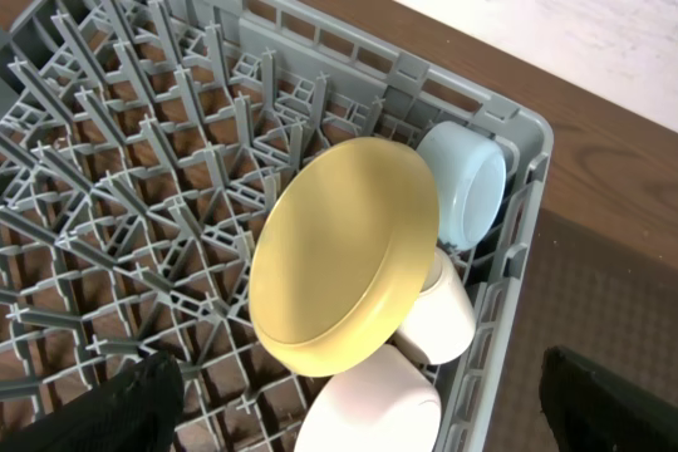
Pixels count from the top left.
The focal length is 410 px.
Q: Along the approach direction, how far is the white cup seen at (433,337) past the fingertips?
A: 17.7 centimeters
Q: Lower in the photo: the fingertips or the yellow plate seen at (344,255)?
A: the fingertips
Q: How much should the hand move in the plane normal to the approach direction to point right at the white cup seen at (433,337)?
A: right: 6.0 centimeters / down: 14.5 centimeters
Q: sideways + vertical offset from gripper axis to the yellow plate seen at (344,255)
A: left: 0.7 centimeters / down: 5.9 centimeters
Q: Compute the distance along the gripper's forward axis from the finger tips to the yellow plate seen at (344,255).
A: 15.6 centimeters
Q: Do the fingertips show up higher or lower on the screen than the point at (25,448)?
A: higher
